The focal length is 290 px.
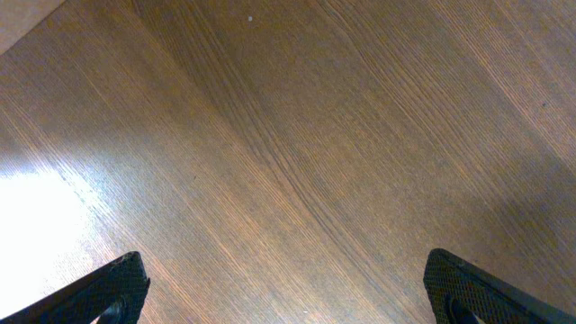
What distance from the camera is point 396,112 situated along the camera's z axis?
0.344m

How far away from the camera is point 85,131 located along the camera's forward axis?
35.4 cm

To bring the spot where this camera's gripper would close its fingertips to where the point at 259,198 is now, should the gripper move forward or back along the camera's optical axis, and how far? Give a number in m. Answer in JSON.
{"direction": "forward", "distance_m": 0.253}

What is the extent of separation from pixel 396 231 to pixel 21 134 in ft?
1.547

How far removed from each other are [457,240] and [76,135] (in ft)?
1.560

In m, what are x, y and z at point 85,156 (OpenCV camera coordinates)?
(-0.249, -0.008, 0.354)

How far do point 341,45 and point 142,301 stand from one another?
0.331 metres

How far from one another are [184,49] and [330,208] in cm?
25.9

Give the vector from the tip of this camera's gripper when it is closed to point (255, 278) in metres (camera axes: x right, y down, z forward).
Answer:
(-0.040, 0.104, 0.253)

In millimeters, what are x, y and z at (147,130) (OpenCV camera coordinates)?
(-172, -39, 352)

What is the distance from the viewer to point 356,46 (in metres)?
0.346

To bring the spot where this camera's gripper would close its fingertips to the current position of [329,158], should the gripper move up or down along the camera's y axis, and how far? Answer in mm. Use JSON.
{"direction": "up", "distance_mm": 38}

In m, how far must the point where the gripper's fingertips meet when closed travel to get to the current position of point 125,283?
0.048

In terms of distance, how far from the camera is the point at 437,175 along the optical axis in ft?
1.124

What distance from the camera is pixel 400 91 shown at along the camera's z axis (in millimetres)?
344

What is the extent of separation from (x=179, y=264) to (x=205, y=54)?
0.255 metres

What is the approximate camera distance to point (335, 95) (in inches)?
13.62

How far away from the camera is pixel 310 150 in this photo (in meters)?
0.347

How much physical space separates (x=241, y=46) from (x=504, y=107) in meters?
0.319

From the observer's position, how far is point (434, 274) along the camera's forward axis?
9.1 centimetres

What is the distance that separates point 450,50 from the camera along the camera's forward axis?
343mm

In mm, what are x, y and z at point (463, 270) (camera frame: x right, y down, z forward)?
(46, 29, 77)
